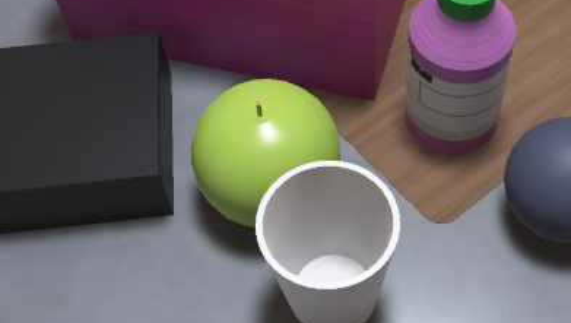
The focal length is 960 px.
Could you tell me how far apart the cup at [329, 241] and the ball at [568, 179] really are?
About 129 millimetres
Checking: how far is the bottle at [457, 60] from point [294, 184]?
About 106 millimetres
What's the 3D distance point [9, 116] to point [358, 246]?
About 205 millimetres
